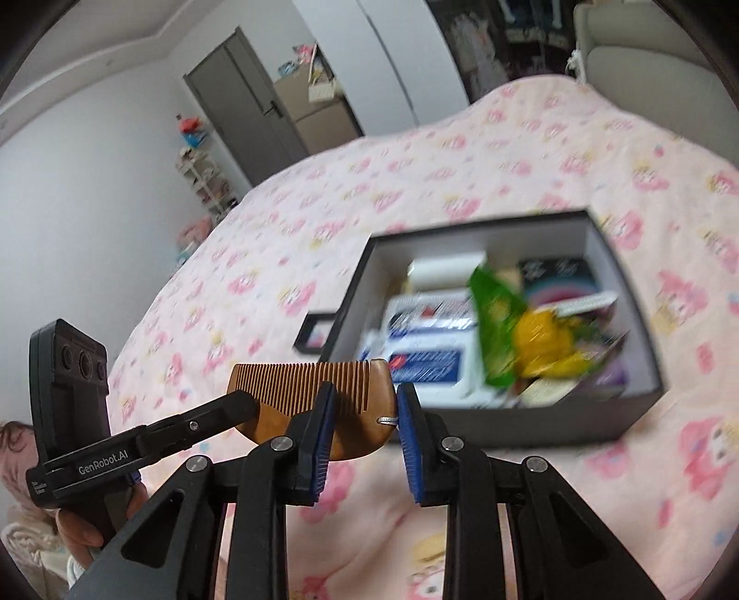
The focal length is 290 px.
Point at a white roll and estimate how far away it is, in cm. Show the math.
Pixel: (447, 272)
Opposite edges: (446, 256), (449, 287)
Span in the image = √((449 - 446)² + (287 - 256)²) = 31 px
Physical span ≈ 4.0 cm
Depth = focal length · physical span / span in the image = 290 · 4.0 / 31 = 37.4 cm
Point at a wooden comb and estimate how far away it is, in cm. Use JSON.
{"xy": [286, 390], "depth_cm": 14.0}
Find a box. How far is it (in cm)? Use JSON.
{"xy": [511, 240], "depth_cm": 31.4}
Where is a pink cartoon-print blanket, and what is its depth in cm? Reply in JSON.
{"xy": [542, 142], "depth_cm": 54.1}
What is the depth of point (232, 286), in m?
0.665
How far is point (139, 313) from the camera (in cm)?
177.9
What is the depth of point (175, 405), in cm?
45.1
